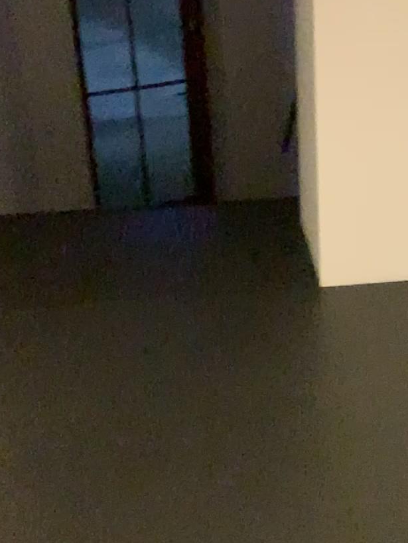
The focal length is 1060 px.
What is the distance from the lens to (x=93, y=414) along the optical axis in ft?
8.98

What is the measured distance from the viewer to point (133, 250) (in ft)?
12.4

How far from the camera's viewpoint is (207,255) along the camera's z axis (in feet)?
12.1

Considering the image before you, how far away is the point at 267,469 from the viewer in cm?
246

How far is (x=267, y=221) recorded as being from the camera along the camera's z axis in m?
4.00

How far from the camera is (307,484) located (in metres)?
2.40

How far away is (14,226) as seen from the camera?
13.5 feet

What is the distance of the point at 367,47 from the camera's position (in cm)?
307
